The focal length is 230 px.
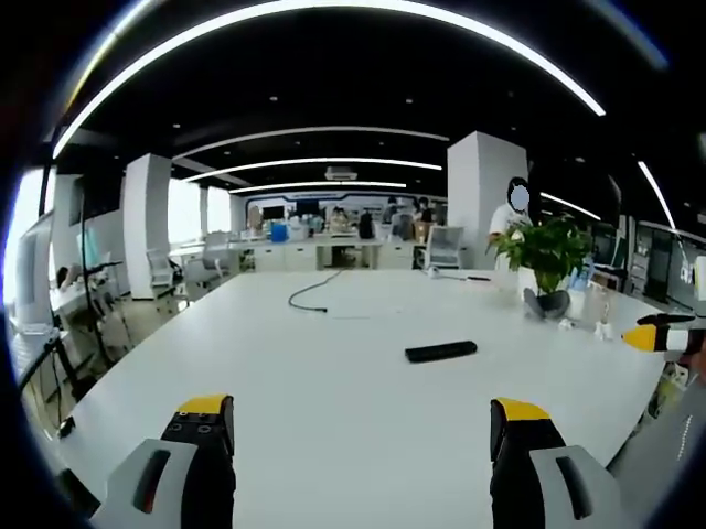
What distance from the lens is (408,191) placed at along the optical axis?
5274mm

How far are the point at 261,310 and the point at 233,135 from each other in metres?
3.790

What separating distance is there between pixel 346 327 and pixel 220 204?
569.2 centimetres

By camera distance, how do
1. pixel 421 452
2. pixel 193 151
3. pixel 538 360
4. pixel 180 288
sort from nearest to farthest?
pixel 421 452, pixel 538 360, pixel 180 288, pixel 193 151

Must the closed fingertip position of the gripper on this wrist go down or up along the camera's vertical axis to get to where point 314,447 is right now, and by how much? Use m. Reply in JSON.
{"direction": "down", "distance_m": 0.142}

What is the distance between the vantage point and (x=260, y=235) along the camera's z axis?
408.8cm

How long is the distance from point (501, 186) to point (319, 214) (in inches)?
150.80

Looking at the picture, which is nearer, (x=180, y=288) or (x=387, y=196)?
(x=180, y=288)

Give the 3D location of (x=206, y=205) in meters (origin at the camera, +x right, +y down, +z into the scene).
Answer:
(-3.772, -1.871, 4.357)

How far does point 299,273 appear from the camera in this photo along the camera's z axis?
1.120m

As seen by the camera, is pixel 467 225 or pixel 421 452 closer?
pixel 421 452

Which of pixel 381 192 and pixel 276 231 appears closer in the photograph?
pixel 276 231

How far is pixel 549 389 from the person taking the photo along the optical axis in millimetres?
276

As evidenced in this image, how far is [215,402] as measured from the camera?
8.4 cm

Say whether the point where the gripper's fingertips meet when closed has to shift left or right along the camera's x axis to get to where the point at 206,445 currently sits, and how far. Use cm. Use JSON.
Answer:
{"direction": "left", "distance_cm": 5.4}

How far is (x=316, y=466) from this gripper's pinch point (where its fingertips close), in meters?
0.173

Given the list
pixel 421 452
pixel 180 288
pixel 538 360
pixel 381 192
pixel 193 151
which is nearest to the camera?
pixel 421 452

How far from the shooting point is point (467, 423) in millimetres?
250

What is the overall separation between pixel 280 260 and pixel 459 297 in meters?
2.386

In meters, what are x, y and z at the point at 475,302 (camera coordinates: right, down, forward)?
(0.368, 0.061, 0.722)

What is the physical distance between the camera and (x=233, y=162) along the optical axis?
400.4 centimetres

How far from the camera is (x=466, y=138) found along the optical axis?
282.4 cm

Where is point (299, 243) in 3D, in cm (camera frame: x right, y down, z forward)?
(-88.9, -55.3, 299.5)

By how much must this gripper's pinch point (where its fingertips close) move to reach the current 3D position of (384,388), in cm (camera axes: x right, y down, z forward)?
(3.1, 11.1, 21.3)

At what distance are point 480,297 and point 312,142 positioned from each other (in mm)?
4232

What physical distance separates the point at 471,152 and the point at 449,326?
3.296 meters

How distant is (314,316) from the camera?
0.613 meters
